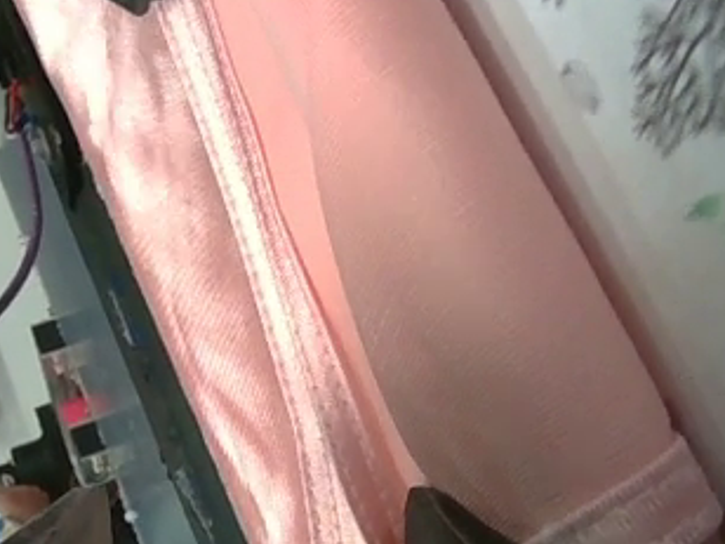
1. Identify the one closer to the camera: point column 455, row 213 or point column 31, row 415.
Point column 455, row 213
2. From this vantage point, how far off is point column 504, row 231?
About 103 millimetres
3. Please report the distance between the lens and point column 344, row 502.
About 155 millimetres
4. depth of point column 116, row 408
About 617 millimetres
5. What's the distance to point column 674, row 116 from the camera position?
About 84 millimetres
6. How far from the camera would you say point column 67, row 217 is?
About 497 millimetres
